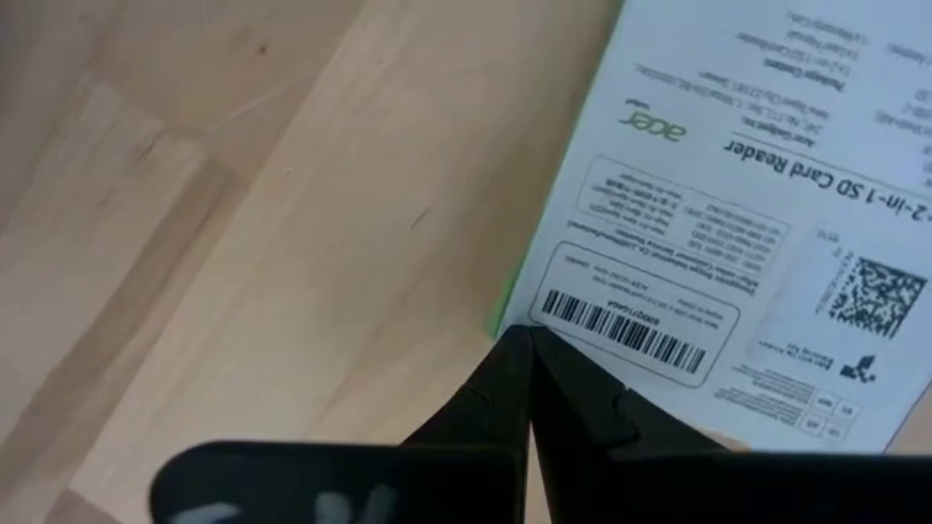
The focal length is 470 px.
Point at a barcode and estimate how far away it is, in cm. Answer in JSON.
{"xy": [622, 329], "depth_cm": 10.3}
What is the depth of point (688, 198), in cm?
9.7
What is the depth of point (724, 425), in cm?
10.4
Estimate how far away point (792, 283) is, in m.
0.097
